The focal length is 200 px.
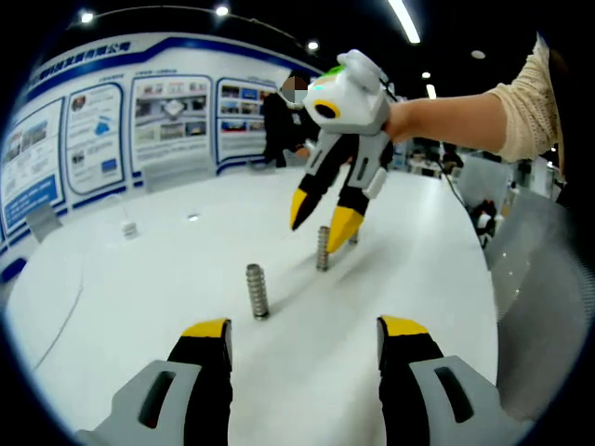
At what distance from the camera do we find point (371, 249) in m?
0.296

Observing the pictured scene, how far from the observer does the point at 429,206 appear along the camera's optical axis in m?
0.535

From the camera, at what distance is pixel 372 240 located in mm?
327

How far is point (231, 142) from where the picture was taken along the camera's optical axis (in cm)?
214.2

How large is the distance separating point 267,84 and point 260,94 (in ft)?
0.698

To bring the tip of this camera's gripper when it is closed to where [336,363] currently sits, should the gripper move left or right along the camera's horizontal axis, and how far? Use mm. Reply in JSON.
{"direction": "right", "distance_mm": 24}

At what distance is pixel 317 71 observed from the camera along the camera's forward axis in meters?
2.781

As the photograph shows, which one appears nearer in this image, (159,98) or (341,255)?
(341,255)

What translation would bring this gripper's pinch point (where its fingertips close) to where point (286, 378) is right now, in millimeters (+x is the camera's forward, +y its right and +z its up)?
(0, -14, -53)

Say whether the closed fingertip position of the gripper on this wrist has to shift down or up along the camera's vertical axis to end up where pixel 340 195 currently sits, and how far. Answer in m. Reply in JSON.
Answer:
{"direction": "up", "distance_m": 0.091}

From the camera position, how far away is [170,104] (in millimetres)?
1417

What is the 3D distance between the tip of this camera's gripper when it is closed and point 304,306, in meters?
0.078

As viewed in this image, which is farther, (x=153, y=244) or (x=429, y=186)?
(x=429, y=186)

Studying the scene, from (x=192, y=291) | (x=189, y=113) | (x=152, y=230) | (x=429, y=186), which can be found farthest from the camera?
(x=189, y=113)

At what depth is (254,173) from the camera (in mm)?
1004

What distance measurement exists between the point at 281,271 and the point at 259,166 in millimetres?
873

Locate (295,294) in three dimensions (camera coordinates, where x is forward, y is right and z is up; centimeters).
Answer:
(20.7, -0.6, -7.2)

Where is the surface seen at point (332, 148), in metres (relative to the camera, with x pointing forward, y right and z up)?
(0.209, 0.036, 0.091)

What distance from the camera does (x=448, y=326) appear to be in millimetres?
142

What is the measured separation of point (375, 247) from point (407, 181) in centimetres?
89.0

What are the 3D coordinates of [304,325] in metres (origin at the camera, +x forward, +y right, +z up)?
(0.166, 0.003, -0.090)

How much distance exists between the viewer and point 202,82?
5.142 feet

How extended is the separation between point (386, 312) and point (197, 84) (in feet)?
8.209

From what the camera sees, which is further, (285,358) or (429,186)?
(429,186)

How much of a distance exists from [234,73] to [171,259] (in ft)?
8.482

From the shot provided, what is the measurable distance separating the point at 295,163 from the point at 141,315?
1447mm

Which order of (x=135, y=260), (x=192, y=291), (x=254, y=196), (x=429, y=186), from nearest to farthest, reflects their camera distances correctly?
(x=192, y=291)
(x=135, y=260)
(x=254, y=196)
(x=429, y=186)
